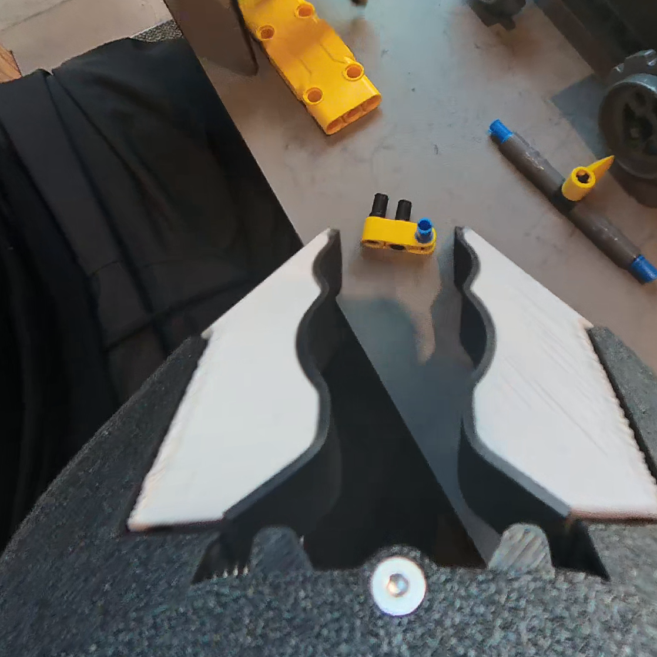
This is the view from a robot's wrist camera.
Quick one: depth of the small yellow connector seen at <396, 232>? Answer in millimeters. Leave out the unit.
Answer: 143
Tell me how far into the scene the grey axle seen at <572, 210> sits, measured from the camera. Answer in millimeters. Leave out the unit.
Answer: 138
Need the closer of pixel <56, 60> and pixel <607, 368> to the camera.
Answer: pixel <607, 368>
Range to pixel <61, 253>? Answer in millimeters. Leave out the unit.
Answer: 256
